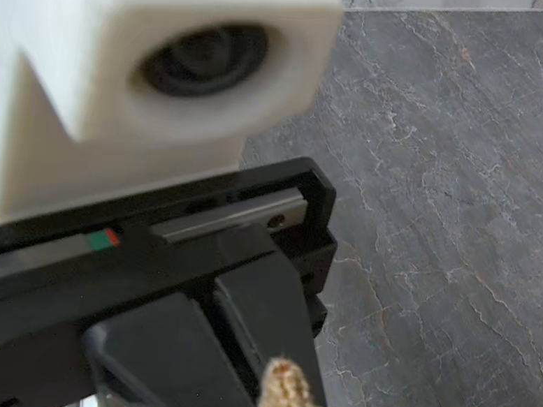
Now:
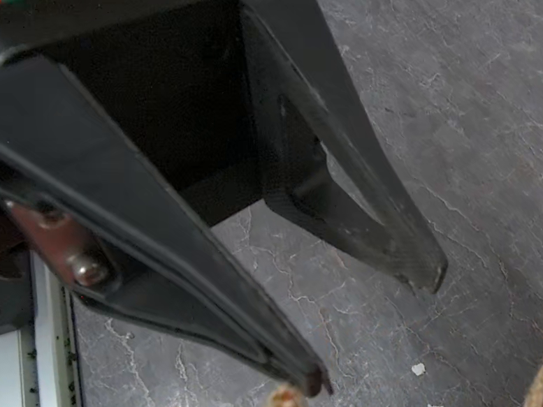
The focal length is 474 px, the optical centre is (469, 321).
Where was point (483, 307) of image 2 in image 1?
[519, 405]
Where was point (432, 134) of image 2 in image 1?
[485, 223]
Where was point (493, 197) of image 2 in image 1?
[537, 294]
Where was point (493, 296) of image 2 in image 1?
[529, 394]
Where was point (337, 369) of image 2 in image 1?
out of view
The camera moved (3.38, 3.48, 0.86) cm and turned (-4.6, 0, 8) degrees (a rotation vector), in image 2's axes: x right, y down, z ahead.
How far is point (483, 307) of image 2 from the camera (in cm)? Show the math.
Match in image 1: (519, 405)
Lens distortion: small, but non-square pixels can throw off triangulation
Depth ≈ 36.0 cm
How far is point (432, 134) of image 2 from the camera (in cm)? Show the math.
Match in image 1: (485, 223)
Lens distortion: small, but non-square pixels can throw off triangulation
Depth ≈ 41.9 cm
